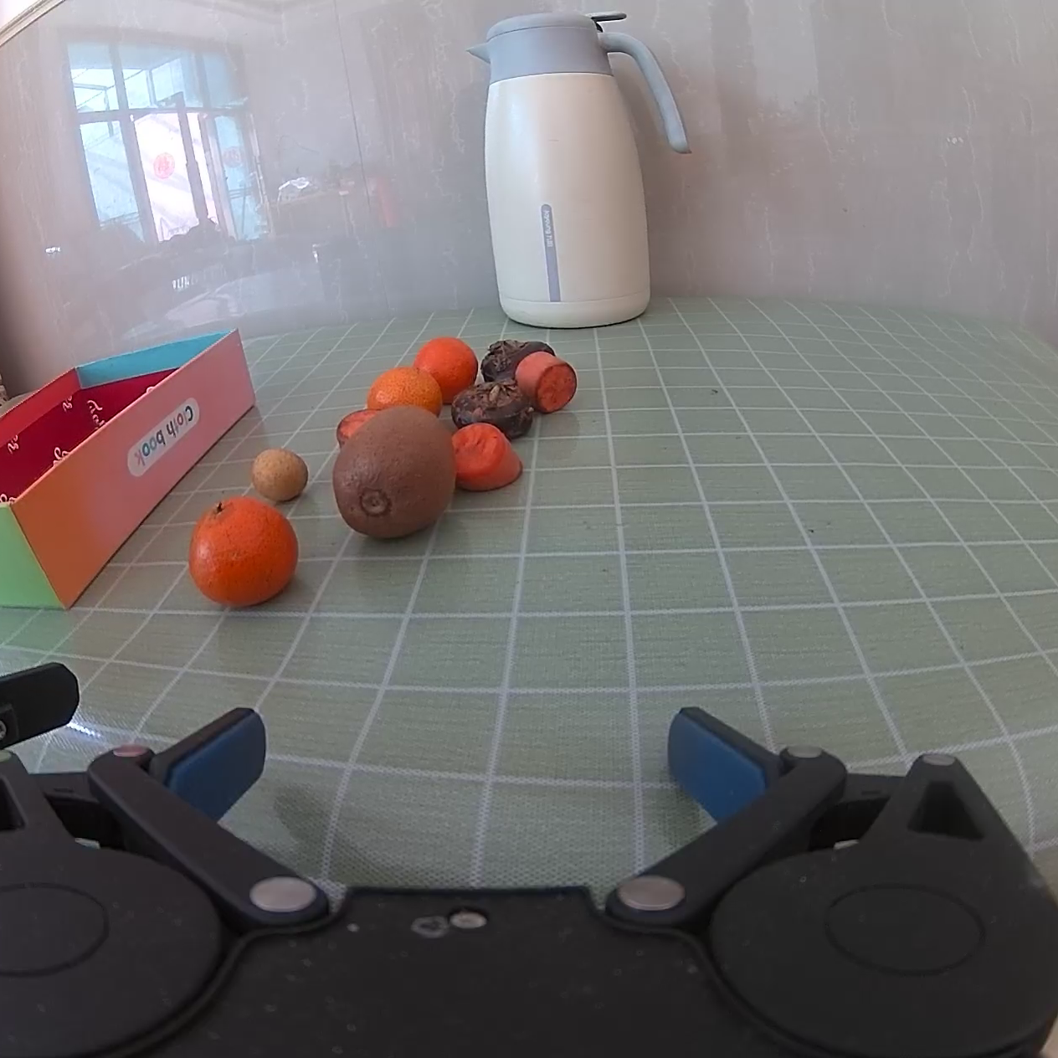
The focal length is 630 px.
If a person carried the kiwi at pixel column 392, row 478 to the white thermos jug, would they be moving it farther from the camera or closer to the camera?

Farther

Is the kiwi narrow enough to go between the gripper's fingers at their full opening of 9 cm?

Yes

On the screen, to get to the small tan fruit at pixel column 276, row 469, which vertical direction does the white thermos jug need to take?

Down

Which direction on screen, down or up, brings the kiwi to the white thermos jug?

Up

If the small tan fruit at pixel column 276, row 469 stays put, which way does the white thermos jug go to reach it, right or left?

Left

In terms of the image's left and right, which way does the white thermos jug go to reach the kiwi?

Left

